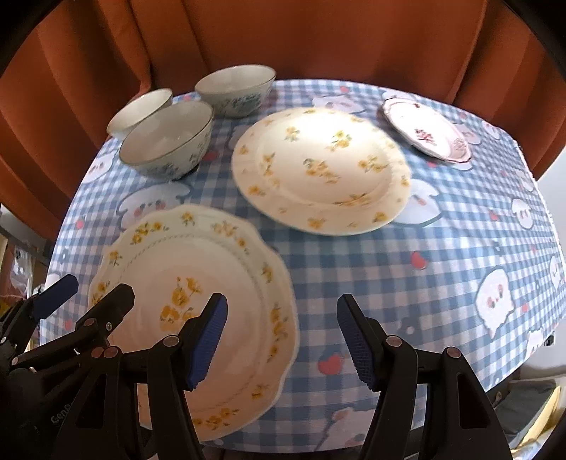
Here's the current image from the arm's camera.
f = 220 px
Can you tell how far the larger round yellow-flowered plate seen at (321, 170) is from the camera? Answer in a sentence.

Along the camera's viewing axis, the larger round yellow-flowered plate seen at (321, 170) is 24.6 cm out.

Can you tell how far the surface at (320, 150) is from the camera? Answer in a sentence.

Along the camera's viewing axis, the surface at (320, 150) is 26.1 cm out.

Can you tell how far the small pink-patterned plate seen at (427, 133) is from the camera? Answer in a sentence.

Along the camera's viewing axis, the small pink-patterned plate seen at (427, 133) is 29.1 cm out.

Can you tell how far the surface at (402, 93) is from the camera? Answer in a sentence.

Along the camera's viewing axis, the surface at (402, 93) is 35.6 cm out.

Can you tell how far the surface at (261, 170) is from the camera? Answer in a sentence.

Along the camera's viewing axis, the surface at (261, 170) is 22.3 cm out.

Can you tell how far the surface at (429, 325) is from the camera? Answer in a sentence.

Along the camera's viewing axis, the surface at (429, 325) is 17.2 cm out.

